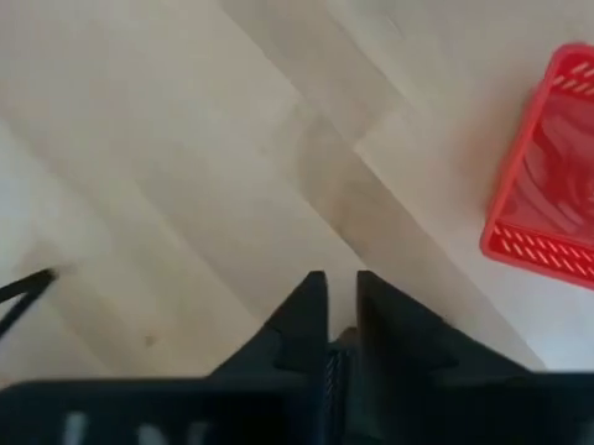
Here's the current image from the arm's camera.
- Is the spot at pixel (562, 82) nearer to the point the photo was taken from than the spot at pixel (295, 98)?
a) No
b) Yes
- b) Yes
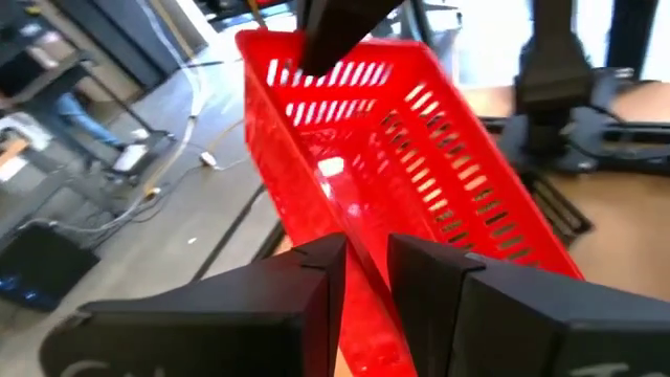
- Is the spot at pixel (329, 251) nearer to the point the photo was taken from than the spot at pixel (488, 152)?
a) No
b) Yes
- b) Yes
